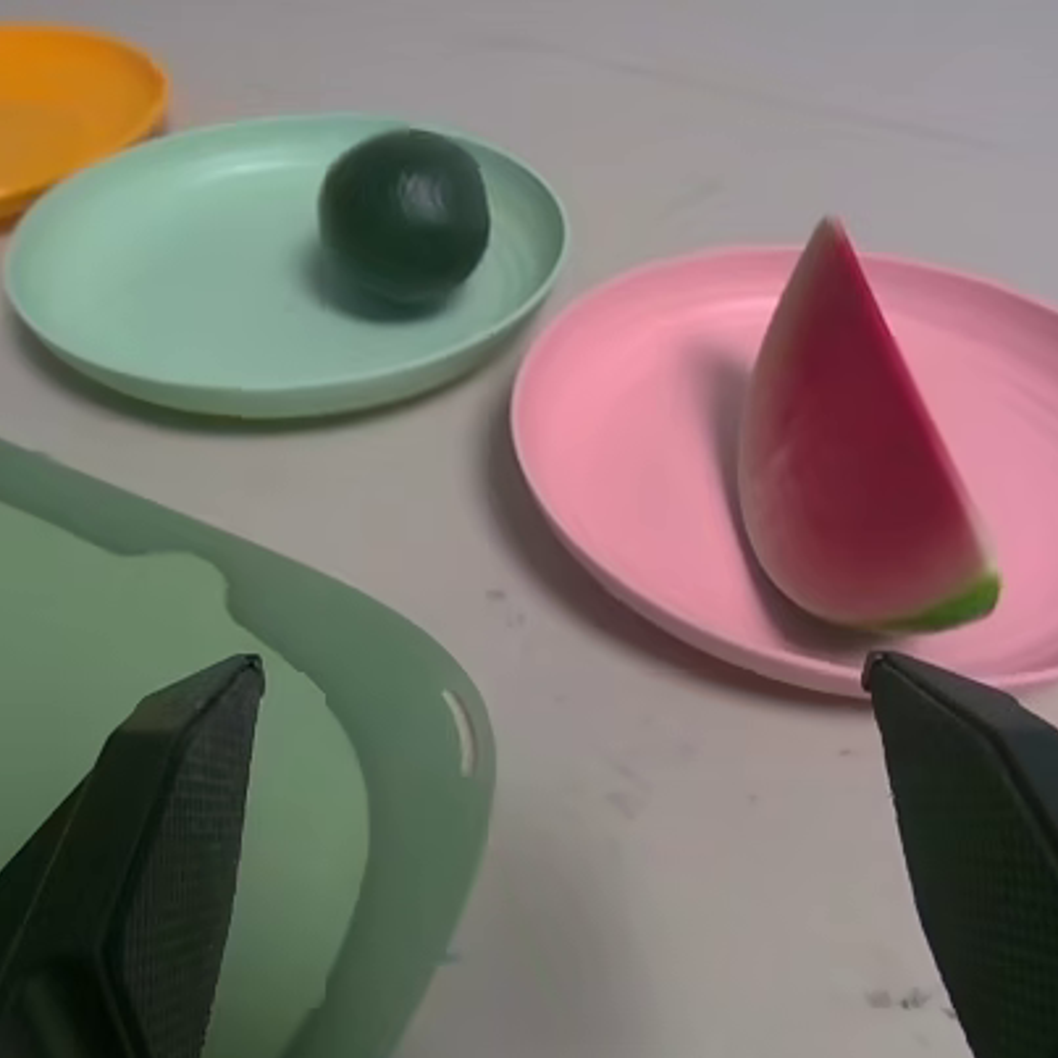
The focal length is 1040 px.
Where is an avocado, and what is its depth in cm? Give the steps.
Location: (402, 198)
Endpoints: (318, 216), (489, 216)
Size in the image = 489 - 318 = 171 px
True size ≈ 5.8 cm
Distance = focal length * true size / size in the image = 1040 * 5.8 / 171 = 35.3 cm
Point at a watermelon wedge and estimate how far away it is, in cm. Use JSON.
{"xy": [865, 531], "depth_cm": 23.2}
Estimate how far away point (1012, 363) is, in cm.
32.7
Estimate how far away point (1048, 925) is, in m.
0.084
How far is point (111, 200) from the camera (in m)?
0.395
